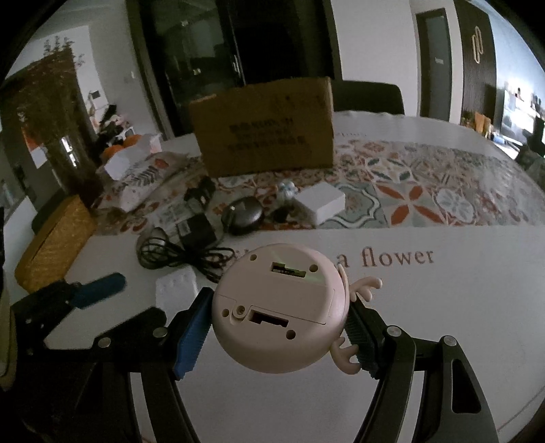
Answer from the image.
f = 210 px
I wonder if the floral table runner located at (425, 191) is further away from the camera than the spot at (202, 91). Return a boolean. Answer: False
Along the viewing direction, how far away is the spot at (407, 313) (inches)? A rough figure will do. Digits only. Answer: 6
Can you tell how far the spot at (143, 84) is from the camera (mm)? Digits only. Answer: 1178
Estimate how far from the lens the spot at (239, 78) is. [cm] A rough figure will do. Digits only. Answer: 126
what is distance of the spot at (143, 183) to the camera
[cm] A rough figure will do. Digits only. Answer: 36
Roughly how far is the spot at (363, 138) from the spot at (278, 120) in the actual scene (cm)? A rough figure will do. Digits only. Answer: 25
